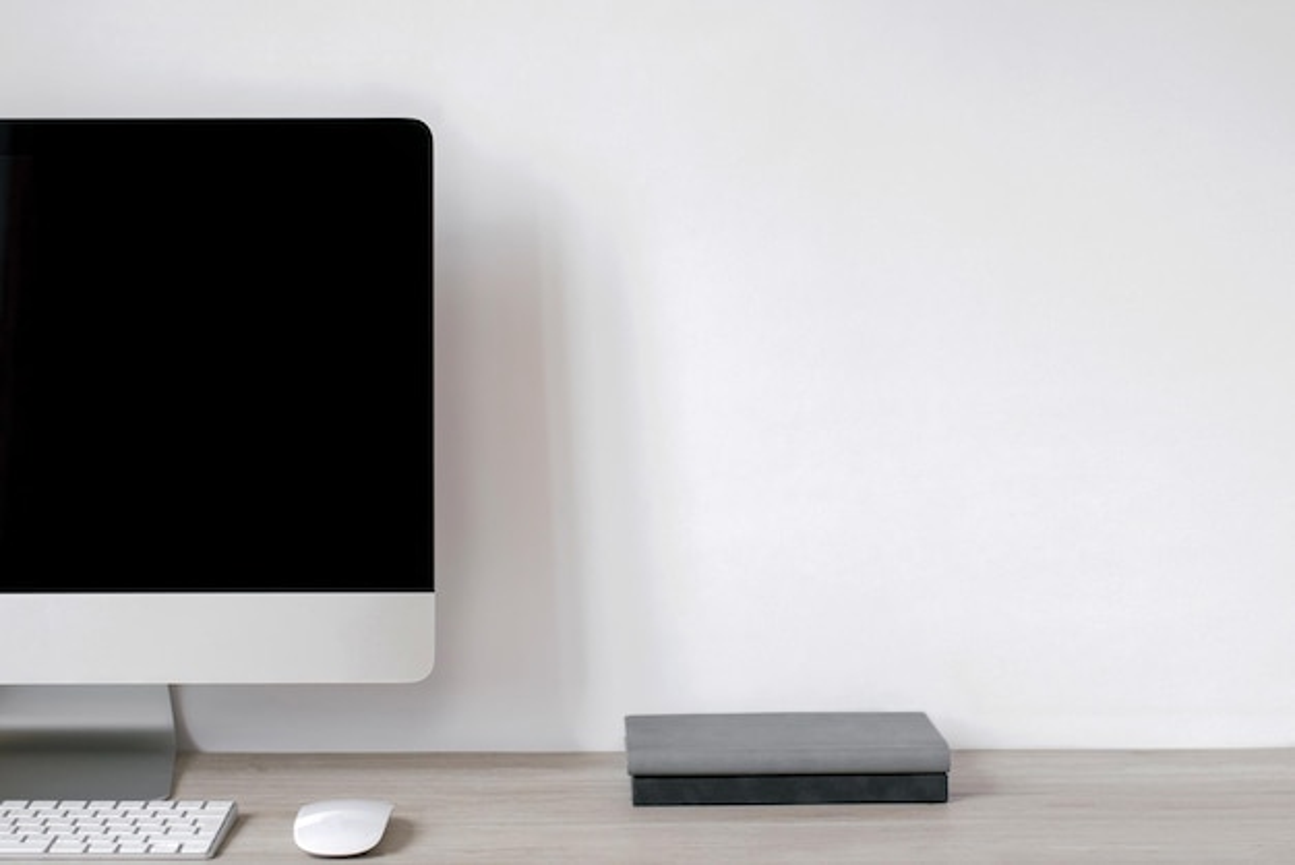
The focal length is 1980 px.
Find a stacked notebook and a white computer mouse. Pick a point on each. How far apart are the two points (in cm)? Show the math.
Stacked notebook: pixel (787, 758), depth: about 141.9 cm
White computer mouse: pixel (340, 826), depth: about 133.4 cm
Gap in the image plane: about 30.9 cm
Depth gap = 141.9 - 133.4 = 8.5 cm
Total distance = sqrt(gap in the image plane^2 + depth gap^2) = sqrt(30.9^2 + 8.5^2) = 32.0 cm
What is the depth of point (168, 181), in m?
1.435
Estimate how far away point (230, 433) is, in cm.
143.0
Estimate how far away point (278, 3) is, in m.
1.571
